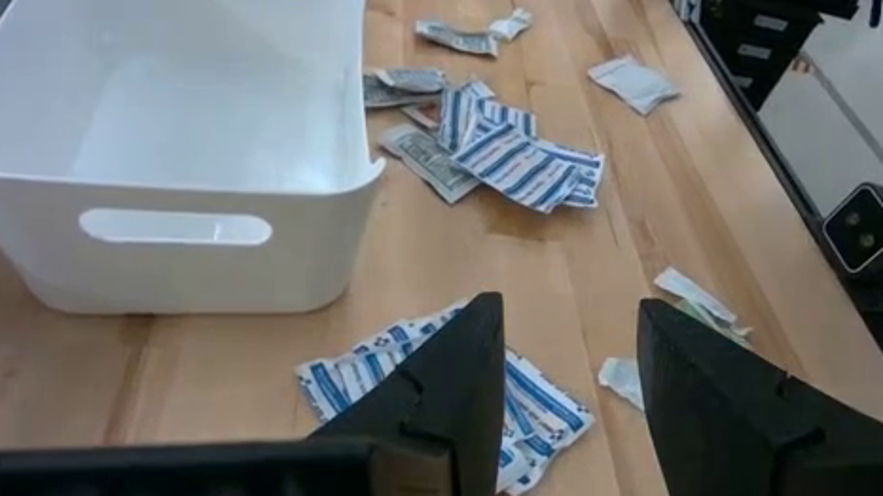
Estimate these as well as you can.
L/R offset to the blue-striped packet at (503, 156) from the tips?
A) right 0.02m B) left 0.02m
B
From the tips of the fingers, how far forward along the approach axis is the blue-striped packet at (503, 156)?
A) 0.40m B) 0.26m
B
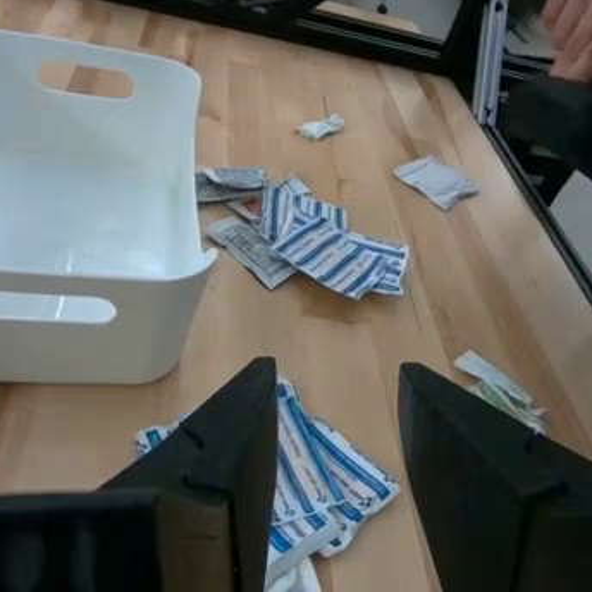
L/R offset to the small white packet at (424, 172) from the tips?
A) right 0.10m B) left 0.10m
A
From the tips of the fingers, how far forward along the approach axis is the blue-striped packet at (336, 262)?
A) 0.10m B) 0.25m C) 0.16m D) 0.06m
B
